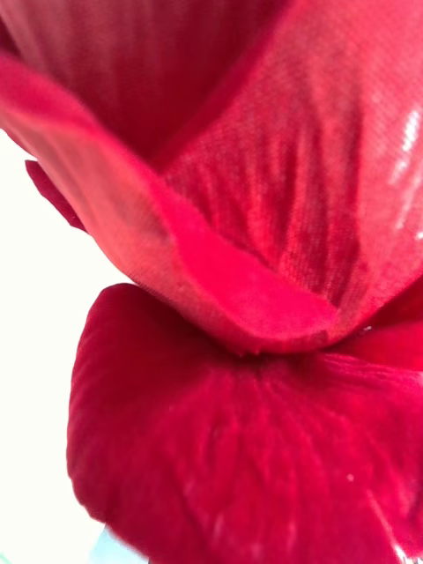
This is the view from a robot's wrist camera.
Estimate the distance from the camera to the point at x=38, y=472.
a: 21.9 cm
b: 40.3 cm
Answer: b
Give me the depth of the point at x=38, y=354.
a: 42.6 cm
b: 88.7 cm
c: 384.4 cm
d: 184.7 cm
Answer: a
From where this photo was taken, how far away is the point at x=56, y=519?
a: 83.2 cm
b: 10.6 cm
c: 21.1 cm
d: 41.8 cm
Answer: d
